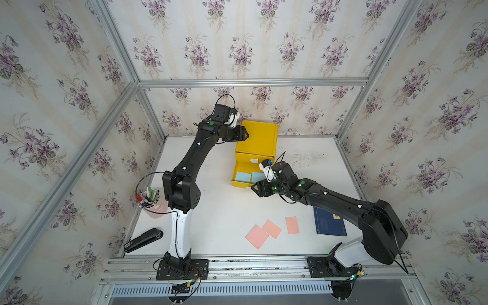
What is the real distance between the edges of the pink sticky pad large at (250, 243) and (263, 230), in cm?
8.1
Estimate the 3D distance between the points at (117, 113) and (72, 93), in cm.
16.5
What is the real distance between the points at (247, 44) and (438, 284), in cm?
120.6
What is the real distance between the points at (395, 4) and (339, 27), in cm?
20.5
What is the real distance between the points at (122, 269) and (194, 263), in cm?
29.9
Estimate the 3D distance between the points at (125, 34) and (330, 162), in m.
1.226
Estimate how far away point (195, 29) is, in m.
0.804
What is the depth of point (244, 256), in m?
0.787
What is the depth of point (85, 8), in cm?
67.0
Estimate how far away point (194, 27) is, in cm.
79.7
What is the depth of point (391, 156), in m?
0.886
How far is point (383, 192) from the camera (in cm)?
91.7
